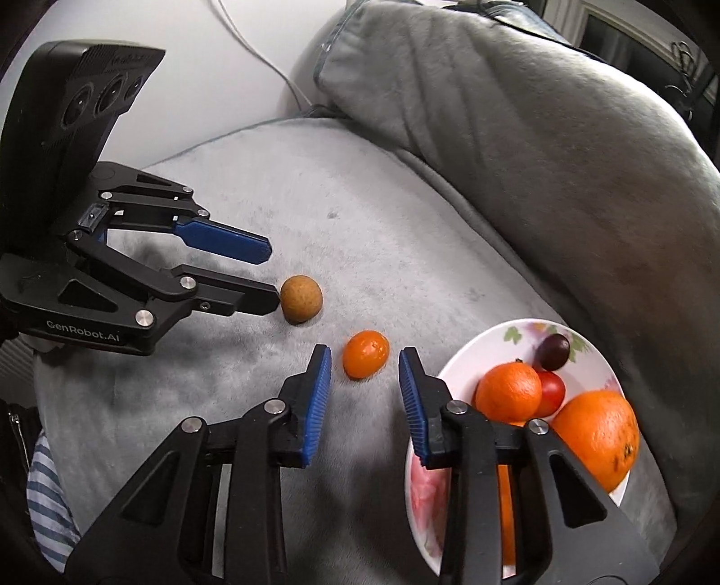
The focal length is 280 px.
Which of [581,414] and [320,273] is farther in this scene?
[320,273]

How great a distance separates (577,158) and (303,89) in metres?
0.362

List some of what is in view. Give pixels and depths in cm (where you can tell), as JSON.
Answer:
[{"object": "small orange kumquat", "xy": [365, 353], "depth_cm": 14.5}, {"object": "flowered plate", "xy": [580, 340], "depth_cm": 14.7}, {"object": "dark plum", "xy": [554, 351], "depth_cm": 13.4}, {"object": "mandarin", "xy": [509, 393], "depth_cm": 11.2}, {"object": "cable", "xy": [256, 51]}]

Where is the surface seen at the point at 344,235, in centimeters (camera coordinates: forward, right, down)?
(21.7, -1.3, -3.9)

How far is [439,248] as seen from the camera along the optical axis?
0.221 metres

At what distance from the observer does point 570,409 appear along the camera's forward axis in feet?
0.373

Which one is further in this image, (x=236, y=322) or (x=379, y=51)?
(x=379, y=51)

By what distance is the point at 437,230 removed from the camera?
9.16 inches

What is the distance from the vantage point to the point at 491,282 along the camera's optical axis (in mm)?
206

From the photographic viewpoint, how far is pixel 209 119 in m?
0.283

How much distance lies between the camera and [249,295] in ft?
0.411

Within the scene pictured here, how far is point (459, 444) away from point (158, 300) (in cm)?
11.5

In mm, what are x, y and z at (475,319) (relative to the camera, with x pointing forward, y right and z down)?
(184, 81, 25)

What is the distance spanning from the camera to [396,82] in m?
0.252

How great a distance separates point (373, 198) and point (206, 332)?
0.598 ft

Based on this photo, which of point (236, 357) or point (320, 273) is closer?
point (236, 357)

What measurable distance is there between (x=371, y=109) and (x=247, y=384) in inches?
12.40

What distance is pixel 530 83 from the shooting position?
132 mm
